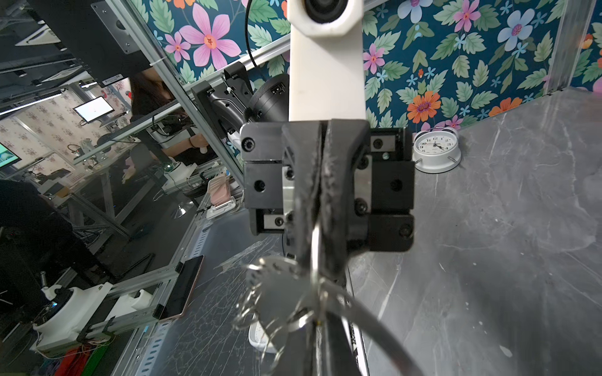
distance from camera to the spot at pixel (x=219, y=343) - 43.9cm.
viewer distance to the spot at pixel (x=179, y=117) - 72.6cm.
distance from the spot at pixel (x=454, y=213) to the spot at pixel (x=219, y=343) - 55.7cm.
lens-to-spot at pixel (x=285, y=213) distance - 12.0cm.
the spot at pixel (x=459, y=222) camera range - 43.5cm.
camera-to-spot at pixel (x=454, y=213) distance - 45.3cm.
the spot at pixel (x=306, y=96) depth estimate - 13.0cm.
